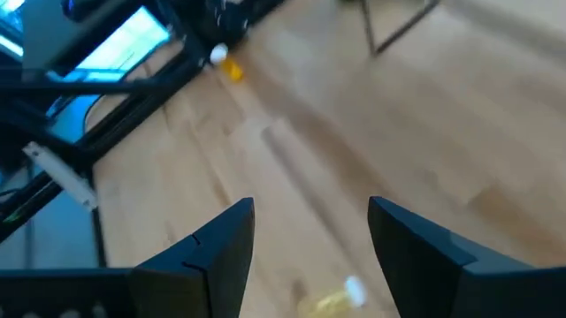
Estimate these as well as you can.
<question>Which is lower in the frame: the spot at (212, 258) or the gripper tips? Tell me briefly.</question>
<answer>The spot at (212, 258) is lower in the frame.</answer>
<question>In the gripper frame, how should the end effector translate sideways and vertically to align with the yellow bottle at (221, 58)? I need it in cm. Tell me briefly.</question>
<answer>Shift 12 centimeters left and 5 centimeters up.</answer>
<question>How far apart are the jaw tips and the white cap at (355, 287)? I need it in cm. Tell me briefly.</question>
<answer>Approximately 23 centimeters.</answer>
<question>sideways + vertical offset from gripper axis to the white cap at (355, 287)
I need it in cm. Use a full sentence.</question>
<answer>It's 6 centimeters right and 17 centimeters down in the gripper's frame.</answer>
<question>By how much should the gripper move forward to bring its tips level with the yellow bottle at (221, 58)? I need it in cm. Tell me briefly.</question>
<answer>Something like 40 centimeters.</answer>
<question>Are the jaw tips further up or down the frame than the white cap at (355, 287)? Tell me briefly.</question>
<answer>In the frame, the jaw tips appear further up.</answer>
